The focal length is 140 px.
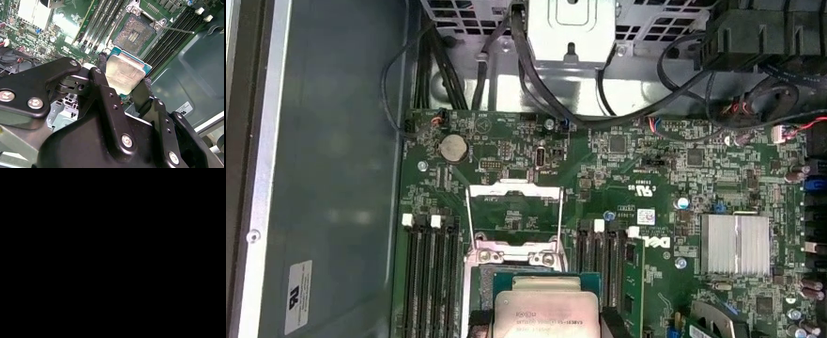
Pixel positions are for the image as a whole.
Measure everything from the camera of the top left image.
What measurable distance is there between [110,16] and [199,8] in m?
0.133

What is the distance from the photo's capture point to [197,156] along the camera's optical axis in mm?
84

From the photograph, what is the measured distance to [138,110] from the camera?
0.135m

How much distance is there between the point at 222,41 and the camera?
195 millimetres

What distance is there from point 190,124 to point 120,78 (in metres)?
0.109

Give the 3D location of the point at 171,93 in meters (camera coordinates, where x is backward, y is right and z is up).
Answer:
(-0.233, 0.101, -0.017)

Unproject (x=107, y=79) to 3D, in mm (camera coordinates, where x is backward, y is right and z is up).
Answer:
(-150, -4, 4)

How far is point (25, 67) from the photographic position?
11.15 inches

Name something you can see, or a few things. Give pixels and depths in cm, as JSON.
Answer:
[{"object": "cpu", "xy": [123, 73], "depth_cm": 14.4}]

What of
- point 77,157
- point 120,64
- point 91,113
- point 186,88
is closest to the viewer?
point 77,157

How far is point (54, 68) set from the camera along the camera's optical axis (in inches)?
3.46

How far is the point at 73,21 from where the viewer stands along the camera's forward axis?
0.765ft

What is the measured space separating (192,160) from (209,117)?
0.291ft

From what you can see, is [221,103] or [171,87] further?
[171,87]

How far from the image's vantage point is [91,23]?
0.229 metres

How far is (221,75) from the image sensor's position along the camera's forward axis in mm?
171

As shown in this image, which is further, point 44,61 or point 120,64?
point 44,61

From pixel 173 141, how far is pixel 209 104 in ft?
0.401
